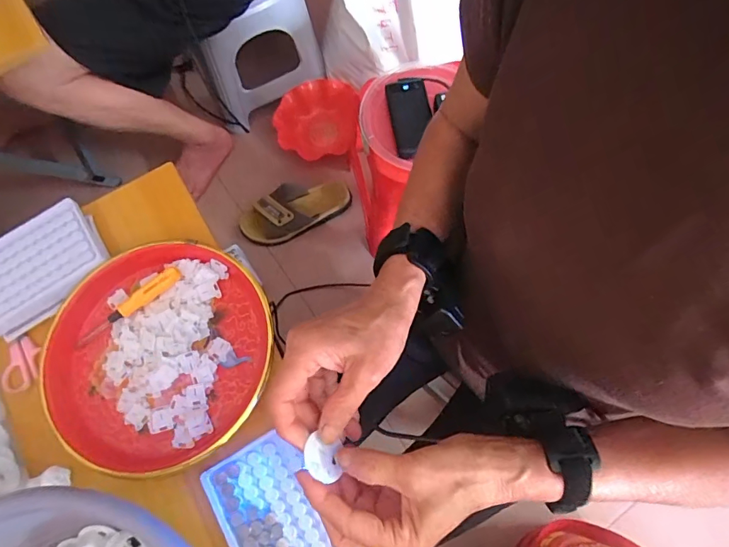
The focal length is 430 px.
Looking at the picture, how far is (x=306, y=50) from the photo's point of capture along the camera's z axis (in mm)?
1055

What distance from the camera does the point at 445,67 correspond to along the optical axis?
838mm

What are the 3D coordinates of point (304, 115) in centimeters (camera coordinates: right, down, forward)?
(-15.8, -41.2, 112.8)

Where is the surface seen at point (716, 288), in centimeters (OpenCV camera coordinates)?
(15.7, 0.7, 19.3)

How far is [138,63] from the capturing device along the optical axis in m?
0.808

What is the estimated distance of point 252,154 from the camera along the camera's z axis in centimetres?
111.4

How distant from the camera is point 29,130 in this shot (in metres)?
1.071

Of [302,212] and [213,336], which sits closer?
[213,336]

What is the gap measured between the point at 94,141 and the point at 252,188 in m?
0.377

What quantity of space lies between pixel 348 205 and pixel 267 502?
2.517ft

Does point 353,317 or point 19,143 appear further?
point 19,143

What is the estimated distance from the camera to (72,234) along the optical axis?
1.536ft

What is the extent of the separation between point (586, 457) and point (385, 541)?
14.1 cm

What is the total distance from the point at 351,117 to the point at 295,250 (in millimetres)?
401

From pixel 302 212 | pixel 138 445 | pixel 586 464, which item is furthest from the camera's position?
pixel 302 212

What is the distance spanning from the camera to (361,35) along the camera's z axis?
105.4 cm

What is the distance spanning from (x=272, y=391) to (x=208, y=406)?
17.6 centimetres

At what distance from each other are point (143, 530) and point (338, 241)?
31.02 inches

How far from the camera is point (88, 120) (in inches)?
31.87

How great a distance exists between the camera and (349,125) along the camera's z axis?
1.147 meters

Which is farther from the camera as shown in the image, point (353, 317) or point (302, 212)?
point (302, 212)

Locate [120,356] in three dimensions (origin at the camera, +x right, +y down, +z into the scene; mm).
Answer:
(-247, 84, 438)

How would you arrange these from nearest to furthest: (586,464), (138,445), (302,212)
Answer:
(586,464) → (138,445) → (302,212)
